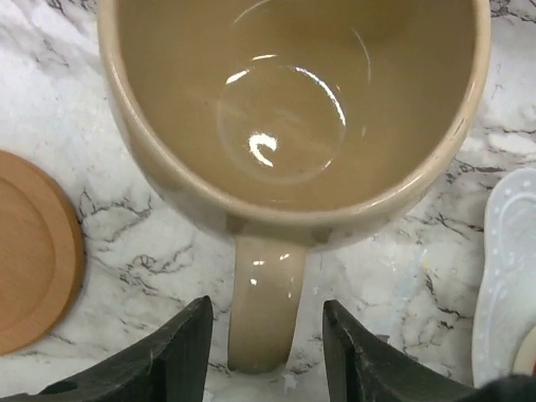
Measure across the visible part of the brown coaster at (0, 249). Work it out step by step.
Actual span ≈ 8.4 cm
Opposite edges: (13, 154), (13, 350)
Apparent span = 350 - 154 = 196 px
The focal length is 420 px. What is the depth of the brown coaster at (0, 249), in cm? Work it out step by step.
Depth = focal length × actual span / apparent span = 420 × 8.4 / 196 = 18.0 cm
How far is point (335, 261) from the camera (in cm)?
18.8
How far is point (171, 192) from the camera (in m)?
0.097
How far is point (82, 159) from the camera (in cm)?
17.9
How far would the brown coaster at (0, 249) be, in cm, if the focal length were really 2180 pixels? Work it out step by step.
Depth = focal length × actual span / apparent span = 2180 × 8.4 / 196 = 93.4 cm
